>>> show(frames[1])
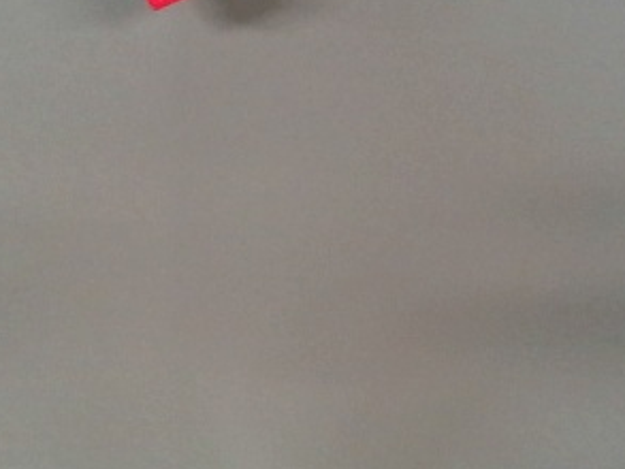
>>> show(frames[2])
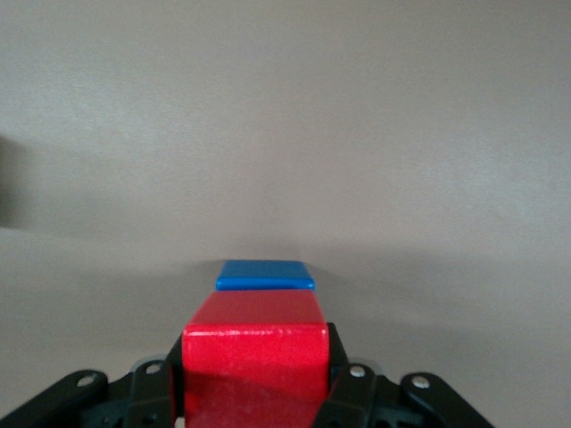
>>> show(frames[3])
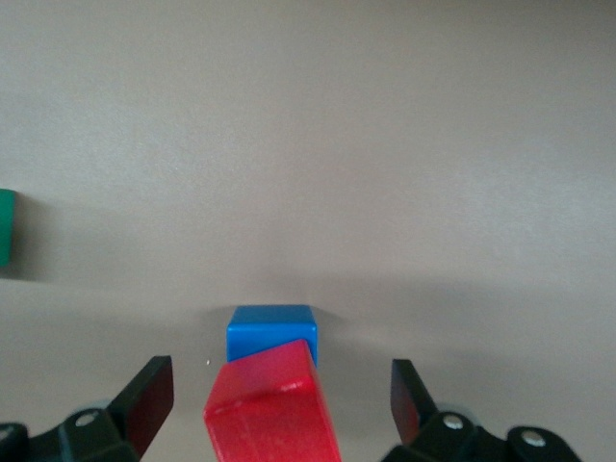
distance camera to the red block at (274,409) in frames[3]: 6.0 inches
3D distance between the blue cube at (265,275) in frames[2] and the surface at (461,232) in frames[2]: 5.3 inches
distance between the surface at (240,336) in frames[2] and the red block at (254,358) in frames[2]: 0.3 inches
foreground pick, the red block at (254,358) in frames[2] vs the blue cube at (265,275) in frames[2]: the red block
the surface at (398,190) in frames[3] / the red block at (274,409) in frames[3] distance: 6.3 inches
